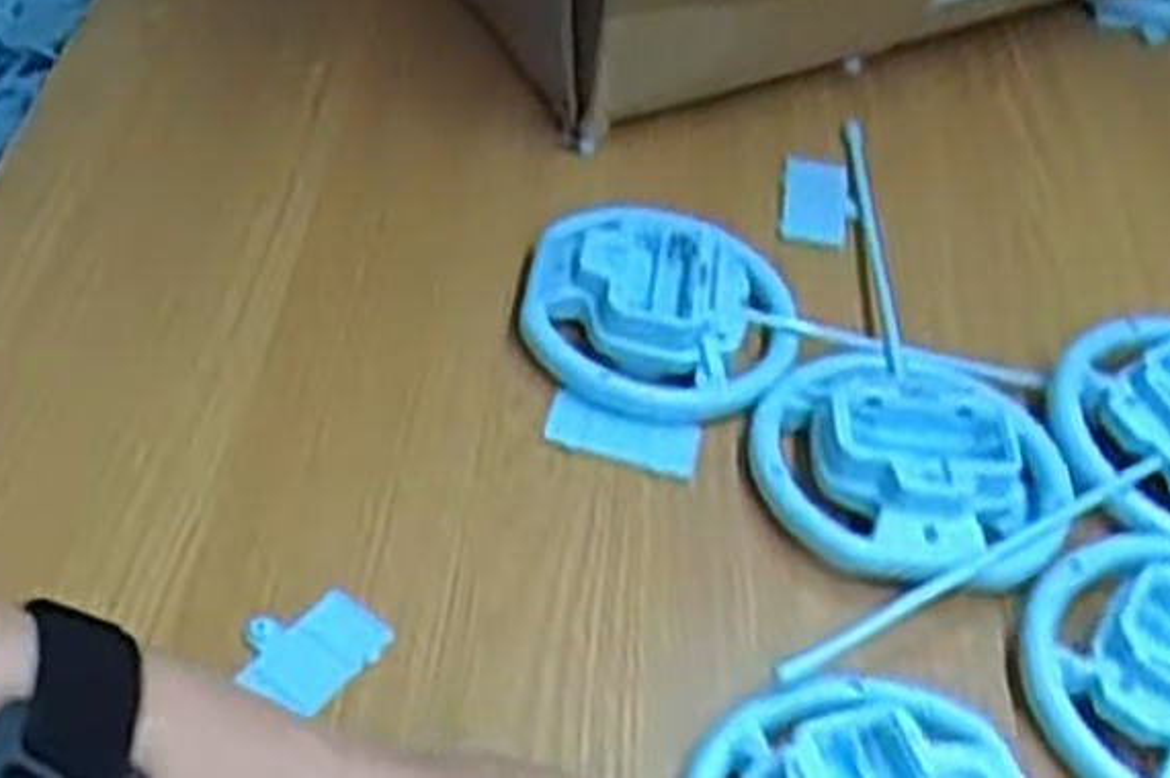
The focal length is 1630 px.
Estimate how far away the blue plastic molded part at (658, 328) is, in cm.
60.6
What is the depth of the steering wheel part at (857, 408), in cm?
60.8
